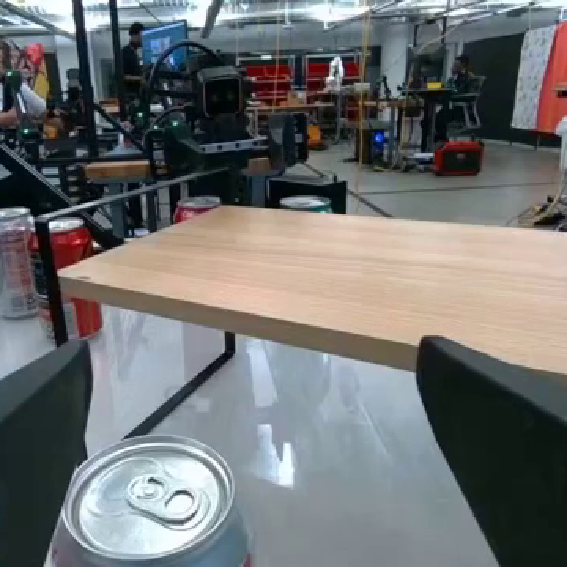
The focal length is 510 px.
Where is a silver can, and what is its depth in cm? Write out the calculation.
Position in the image: (5, 230)
Edges: (5, 208), (11, 317)
Size in pixels = √((11 - 5)² + (317 - 208)²) = 109 px
Physical size ≈ 12.6 cm
Depth = focal length × physical size / size in pixels = 510 × 12.6 / 109 = 59.0 cm
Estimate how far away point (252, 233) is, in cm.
34.9
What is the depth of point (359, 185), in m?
4.34
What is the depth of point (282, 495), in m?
0.32
